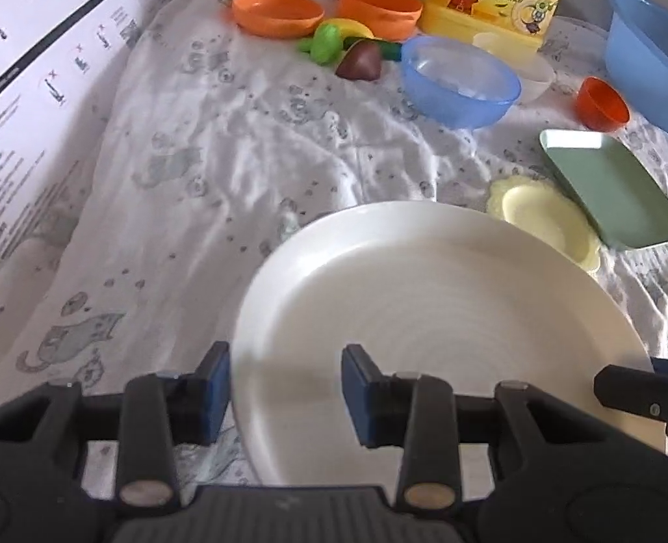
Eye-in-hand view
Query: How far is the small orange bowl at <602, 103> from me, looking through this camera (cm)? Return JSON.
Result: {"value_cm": 46.2}
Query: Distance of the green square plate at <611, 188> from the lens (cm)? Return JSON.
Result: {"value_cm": 39.5}
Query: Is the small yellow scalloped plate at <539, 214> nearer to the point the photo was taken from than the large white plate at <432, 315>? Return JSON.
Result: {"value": false}
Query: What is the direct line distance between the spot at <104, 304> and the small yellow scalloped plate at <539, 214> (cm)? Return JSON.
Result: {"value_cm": 30.5}
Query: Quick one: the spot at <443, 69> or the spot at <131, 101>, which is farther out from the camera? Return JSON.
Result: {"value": "spot at <443, 69>"}
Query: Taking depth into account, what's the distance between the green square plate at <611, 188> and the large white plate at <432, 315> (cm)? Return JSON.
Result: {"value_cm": 31.0}
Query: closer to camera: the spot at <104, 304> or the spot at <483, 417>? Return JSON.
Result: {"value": "spot at <483, 417>"}
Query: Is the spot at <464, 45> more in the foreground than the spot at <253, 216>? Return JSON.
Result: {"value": false}
